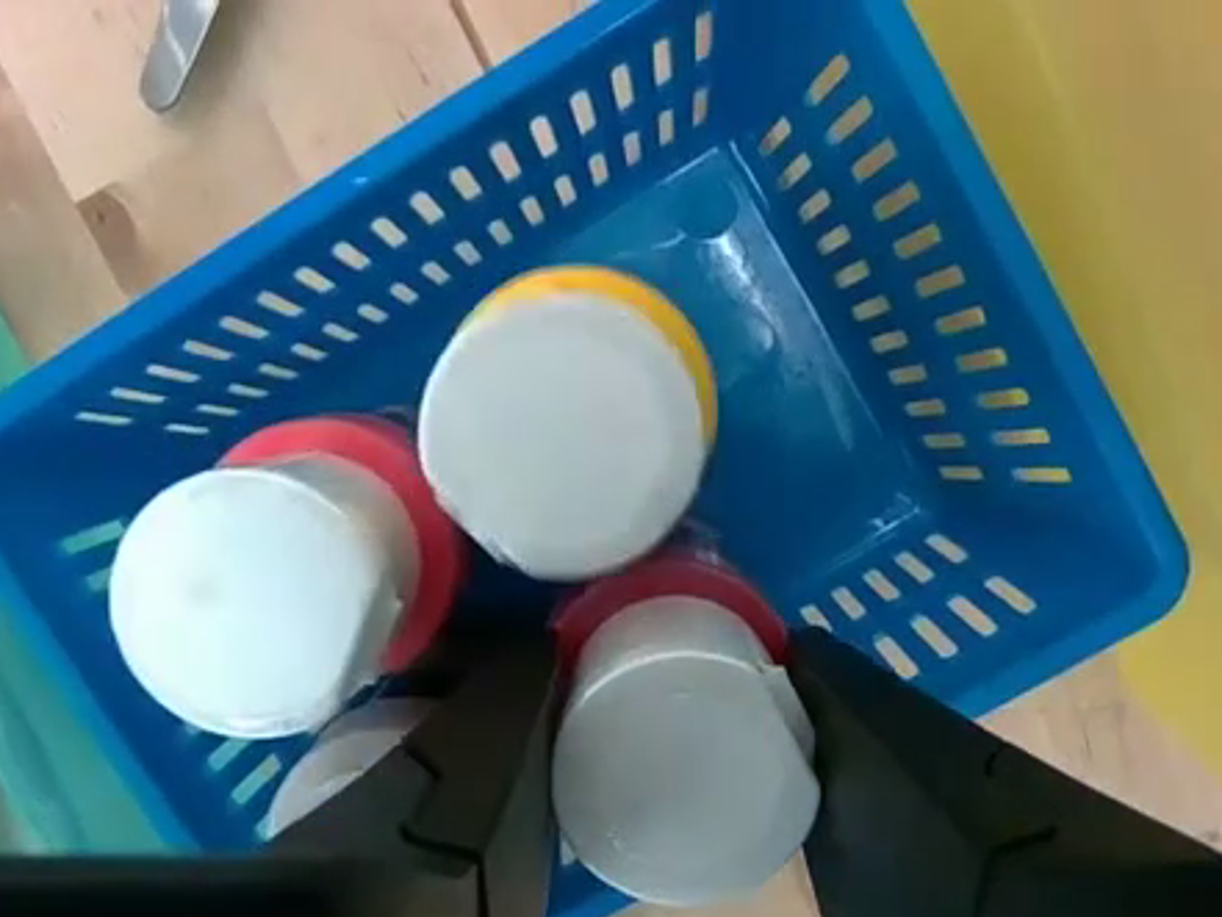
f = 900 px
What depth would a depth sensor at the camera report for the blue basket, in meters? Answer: Close to 0.172m.
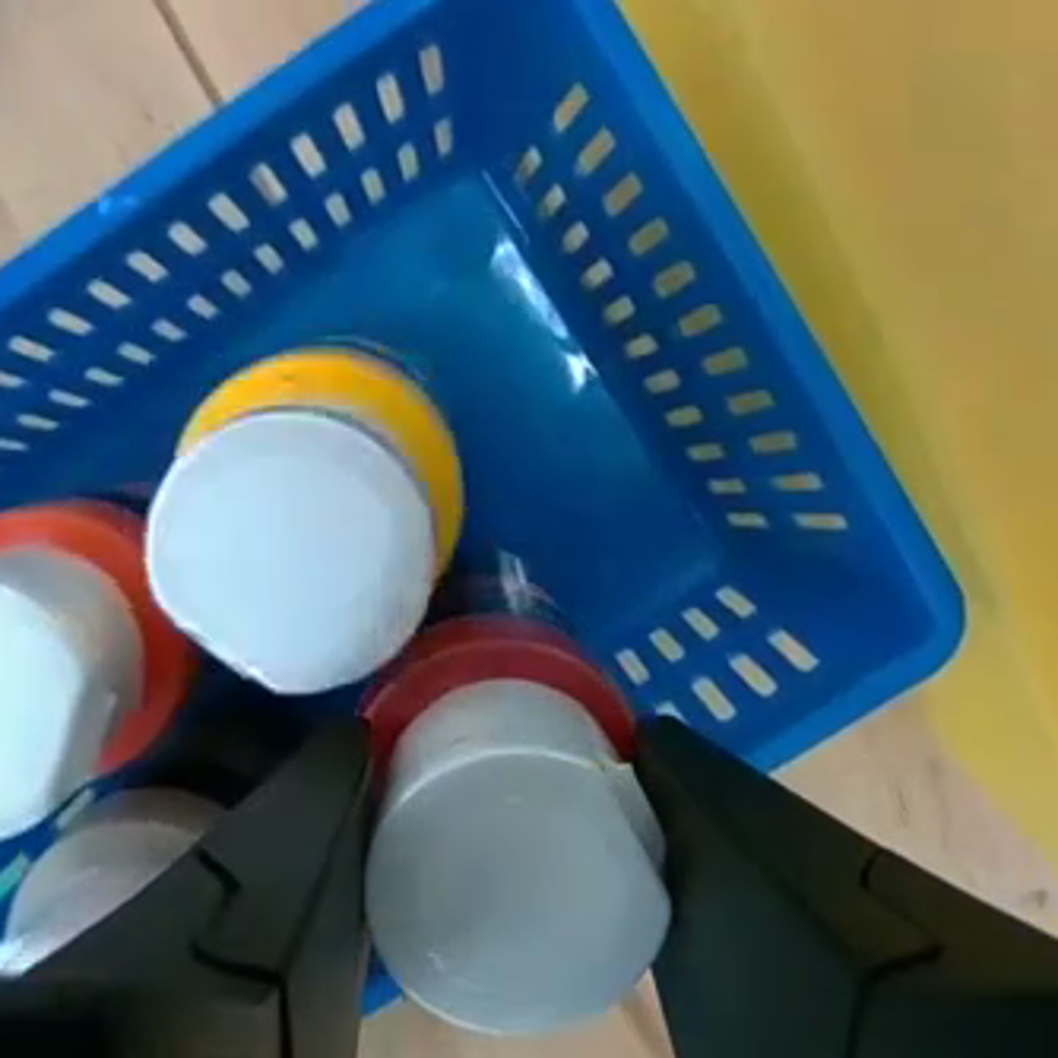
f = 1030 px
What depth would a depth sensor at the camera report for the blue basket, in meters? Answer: Close to 0.183m.
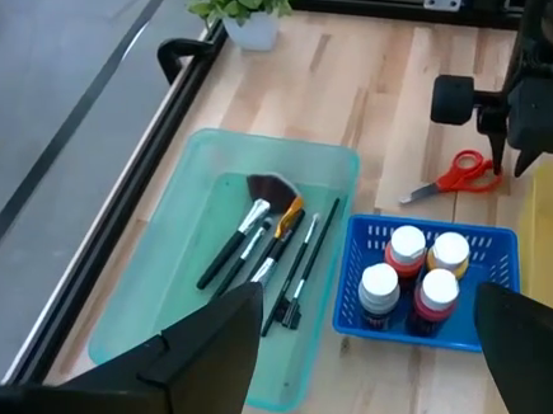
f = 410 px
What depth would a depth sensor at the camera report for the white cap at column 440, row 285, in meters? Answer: Close to 0.308m.
